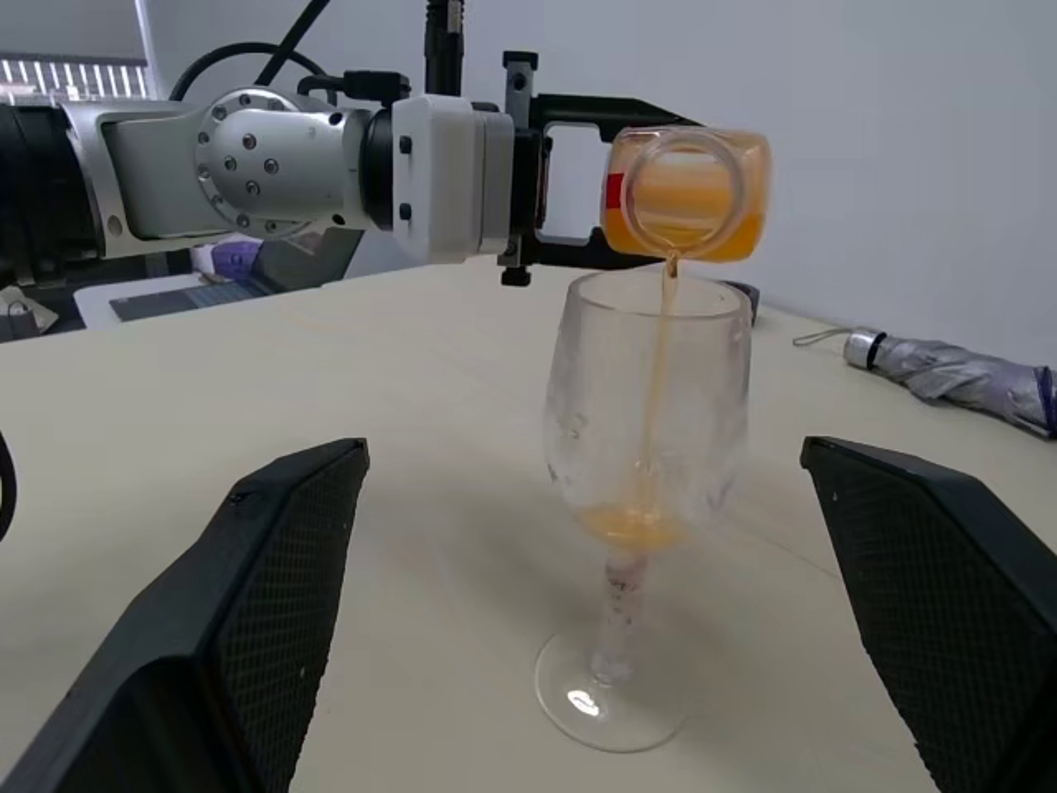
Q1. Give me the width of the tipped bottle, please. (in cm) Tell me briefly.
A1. 5.1cm, roughly.

